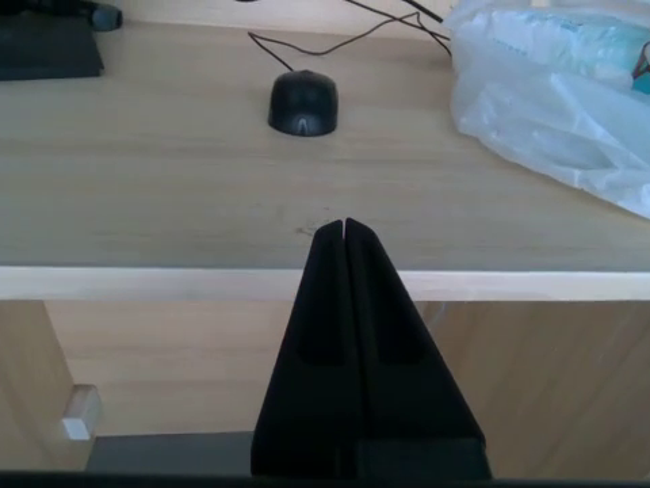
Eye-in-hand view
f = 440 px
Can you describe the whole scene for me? A closed black gripper points toward a pale wooden desk with a light front edge. On the desk are a black computer mouse with a thin cable, a translucent white plastic bag on the right, and some dark items in the upper left corner. Below the desktop there are wooden panels and a strip of grey floor.
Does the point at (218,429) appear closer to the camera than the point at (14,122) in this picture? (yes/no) no
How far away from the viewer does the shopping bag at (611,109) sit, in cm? 28.7 centimetres
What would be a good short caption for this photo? Robot gripper facing a wooden desk
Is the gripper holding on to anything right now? No, its black fingers are closed together with nothing visible between them.
